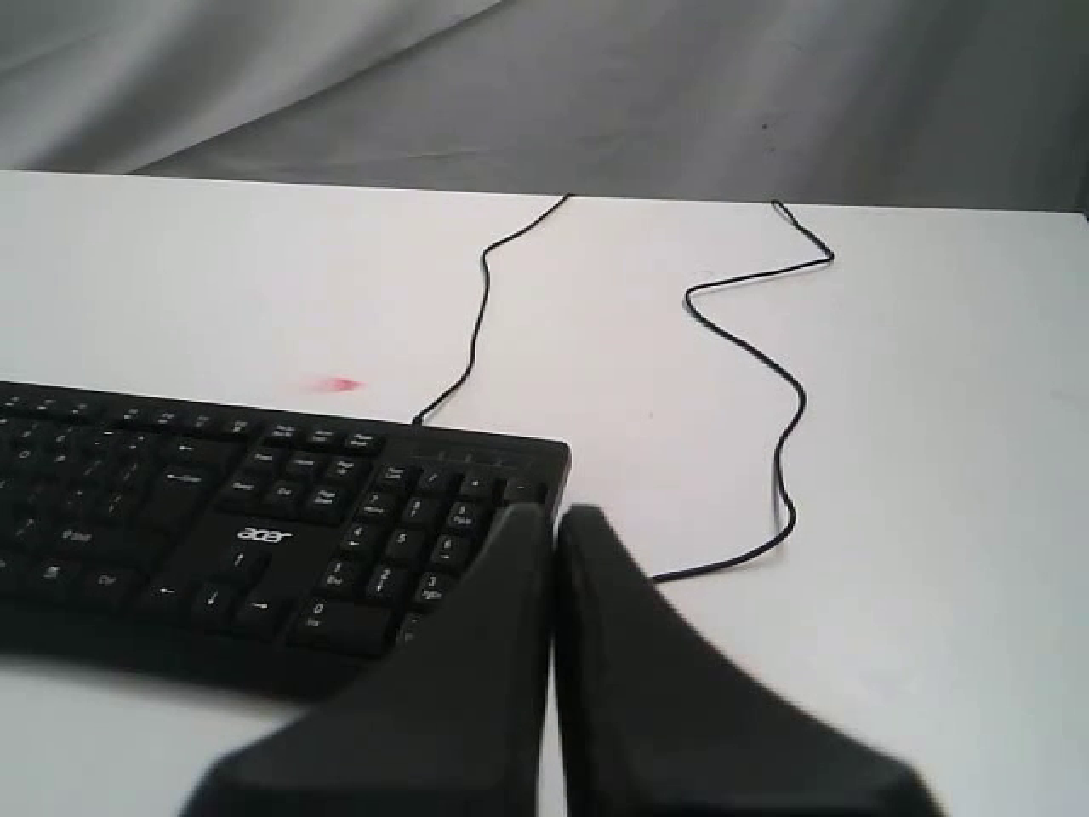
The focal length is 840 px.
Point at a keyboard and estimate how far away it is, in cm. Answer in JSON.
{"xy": [225, 545], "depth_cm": 32.6}
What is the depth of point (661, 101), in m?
1.163
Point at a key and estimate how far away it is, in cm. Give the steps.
Pixel: (330, 625)
Endpoints: (298, 618), (385, 634)
Size in pixels = √((385 - 298)² + (634 - 618)²) = 88 px
True size ≈ 3.3 cm
Depth = focal length · true size / size in pixels = 840 · 3.3 / 88 = 31.5 cm
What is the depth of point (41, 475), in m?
0.365
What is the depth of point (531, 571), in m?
0.095
